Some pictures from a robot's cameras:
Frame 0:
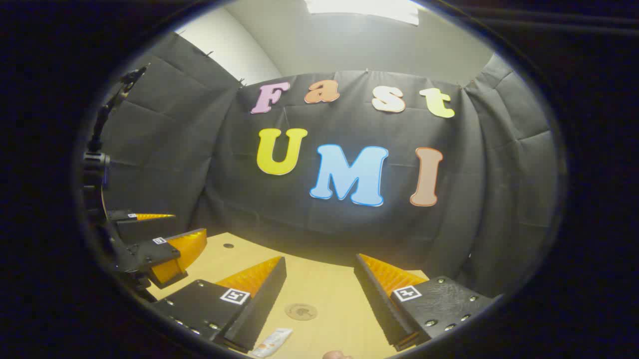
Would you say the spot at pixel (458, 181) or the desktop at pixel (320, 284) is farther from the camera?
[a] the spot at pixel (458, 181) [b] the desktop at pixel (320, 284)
[a] the spot at pixel (458, 181)

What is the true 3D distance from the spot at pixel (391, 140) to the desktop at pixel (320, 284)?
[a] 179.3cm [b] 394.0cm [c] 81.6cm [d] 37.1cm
[c] 81.6cm

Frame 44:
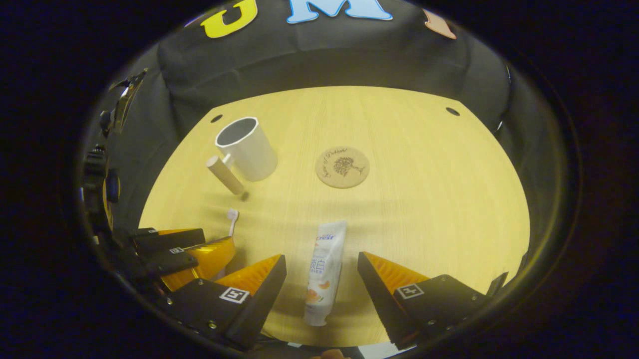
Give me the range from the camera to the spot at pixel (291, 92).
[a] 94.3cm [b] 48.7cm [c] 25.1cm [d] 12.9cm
[b] 48.7cm

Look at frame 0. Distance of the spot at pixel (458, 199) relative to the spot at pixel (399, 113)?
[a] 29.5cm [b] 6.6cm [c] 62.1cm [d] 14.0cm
[c] 62.1cm

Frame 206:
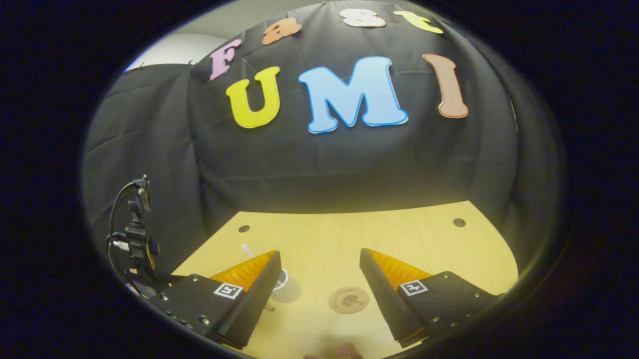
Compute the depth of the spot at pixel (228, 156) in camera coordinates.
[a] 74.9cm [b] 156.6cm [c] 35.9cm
[a] 74.9cm

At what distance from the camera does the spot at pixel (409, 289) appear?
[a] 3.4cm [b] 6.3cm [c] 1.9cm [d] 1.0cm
[b] 6.3cm

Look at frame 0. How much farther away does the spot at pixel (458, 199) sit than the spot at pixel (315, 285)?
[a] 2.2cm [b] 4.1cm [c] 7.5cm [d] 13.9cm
[c] 7.5cm

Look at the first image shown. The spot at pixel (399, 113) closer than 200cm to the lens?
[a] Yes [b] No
[a] Yes

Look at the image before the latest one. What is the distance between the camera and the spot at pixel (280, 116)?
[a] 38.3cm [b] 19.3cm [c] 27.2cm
[a] 38.3cm

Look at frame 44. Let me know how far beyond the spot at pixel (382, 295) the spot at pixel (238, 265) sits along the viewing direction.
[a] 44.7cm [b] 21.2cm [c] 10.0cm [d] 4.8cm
[c] 10.0cm

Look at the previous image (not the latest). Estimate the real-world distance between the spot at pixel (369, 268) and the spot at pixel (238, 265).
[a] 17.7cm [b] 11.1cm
[a] 17.7cm

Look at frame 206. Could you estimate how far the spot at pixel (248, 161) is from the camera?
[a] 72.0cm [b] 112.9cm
[a] 72.0cm

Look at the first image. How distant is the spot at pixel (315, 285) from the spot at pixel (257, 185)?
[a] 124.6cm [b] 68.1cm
[b] 68.1cm

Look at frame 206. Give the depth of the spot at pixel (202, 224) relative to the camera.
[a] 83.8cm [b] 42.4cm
[a] 83.8cm

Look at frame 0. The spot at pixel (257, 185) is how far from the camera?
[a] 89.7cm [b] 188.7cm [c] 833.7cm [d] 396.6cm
[a] 89.7cm

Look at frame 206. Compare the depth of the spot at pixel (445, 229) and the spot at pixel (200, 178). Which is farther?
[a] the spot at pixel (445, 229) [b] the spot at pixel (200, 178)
[b] the spot at pixel (200, 178)

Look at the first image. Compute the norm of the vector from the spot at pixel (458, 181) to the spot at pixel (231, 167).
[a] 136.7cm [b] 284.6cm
[a] 136.7cm

